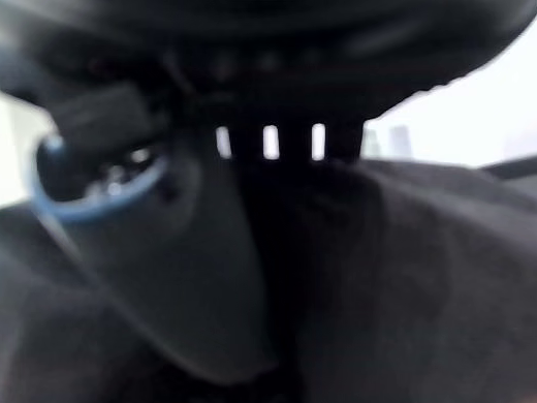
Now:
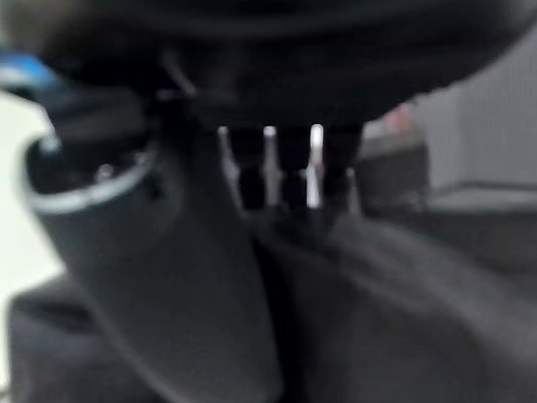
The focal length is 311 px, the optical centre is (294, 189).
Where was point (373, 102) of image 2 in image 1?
on the gripper
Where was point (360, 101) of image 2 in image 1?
on the gripper
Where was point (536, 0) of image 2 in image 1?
on the gripper
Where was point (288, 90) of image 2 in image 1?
on the gripper
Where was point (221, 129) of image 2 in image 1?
on the gripper
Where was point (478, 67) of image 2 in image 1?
on the gripper
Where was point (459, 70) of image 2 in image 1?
on the gripper
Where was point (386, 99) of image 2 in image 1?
on the gripper
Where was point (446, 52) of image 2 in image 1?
on the gripper
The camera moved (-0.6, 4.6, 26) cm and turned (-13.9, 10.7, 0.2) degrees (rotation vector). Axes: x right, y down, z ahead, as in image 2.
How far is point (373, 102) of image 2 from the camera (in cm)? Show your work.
Match in image 1: it moves with the camera, so can't triangulate
Depth: about 6.9 cm
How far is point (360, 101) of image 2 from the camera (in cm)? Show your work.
Match in image 1: it moves with the camera, so can't triangulate
Depth: about 6.9 cm
